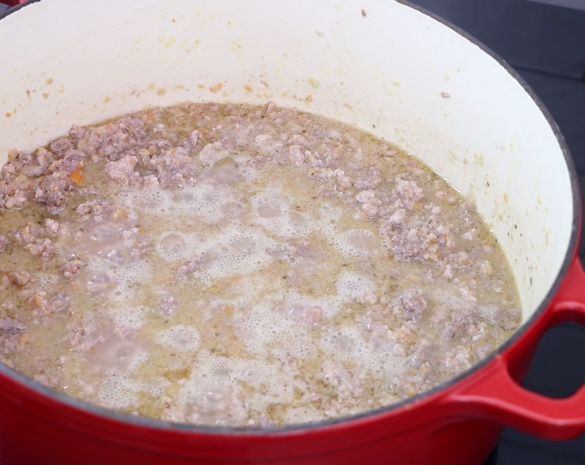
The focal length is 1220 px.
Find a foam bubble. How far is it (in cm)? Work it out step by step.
Pixel: (180, 338)
Endpoints: (158, 336), (199, 339)
Apparent size = √((199 − 158)² + (339 − 336)²) = 41 px
True size ≈ 1.8 cm
Distance from the camera = focal length × true size ÷ apparent size = 1220 × 1.8 ÷ 41 = 53.6 cm
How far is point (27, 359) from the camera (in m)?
0.523
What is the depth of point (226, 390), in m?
0.515
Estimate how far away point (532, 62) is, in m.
0.653
